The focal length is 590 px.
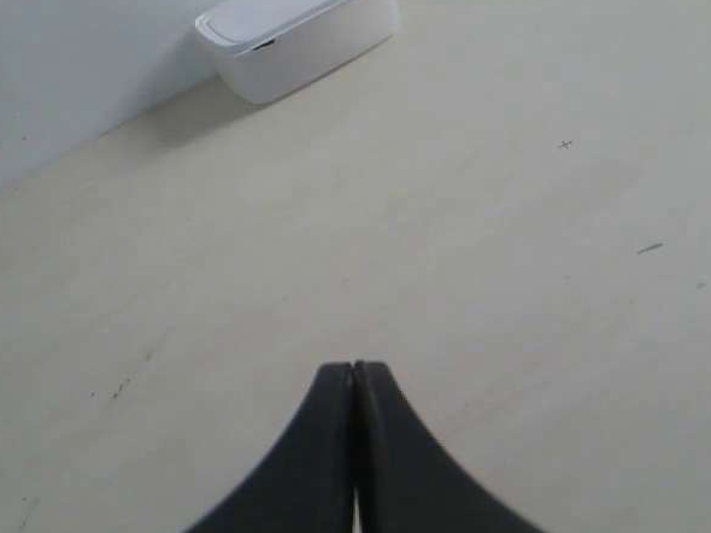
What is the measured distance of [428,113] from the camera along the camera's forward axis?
18.32 inches

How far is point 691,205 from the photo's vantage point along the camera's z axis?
32.6 centimetres

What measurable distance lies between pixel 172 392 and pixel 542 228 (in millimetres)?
232

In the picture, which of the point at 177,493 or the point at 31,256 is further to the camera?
the point at 31,256

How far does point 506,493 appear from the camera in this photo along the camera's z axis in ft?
0.816

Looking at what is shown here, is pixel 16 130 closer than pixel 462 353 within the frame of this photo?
No

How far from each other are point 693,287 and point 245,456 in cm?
23.2

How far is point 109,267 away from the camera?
0.447m

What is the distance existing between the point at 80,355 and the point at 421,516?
369 millimetres

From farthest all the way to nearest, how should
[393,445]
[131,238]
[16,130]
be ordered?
1. [16,130]
2. [131,238]
3. [393,445]

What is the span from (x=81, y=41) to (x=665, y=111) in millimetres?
503

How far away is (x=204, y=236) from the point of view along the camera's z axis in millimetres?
438

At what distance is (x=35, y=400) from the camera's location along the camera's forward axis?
0.368 metres

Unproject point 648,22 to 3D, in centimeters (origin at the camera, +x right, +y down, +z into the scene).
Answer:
(22.9, -19.1, 46.5)

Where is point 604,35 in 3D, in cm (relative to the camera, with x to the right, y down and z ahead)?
(19.6, -18.3, 47.1)

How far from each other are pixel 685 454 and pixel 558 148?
21.4cm

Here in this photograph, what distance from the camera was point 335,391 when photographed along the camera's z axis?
101mm

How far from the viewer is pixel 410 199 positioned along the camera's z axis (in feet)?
1.307

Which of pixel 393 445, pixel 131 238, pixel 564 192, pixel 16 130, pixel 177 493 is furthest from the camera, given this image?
pixel 16 130

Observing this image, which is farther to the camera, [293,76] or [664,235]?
[293,76]

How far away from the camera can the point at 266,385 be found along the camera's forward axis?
0.323 meters

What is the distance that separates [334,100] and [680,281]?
33.0 cm

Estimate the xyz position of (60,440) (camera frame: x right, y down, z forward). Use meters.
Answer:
(-0.166, 0.098, 0.339)
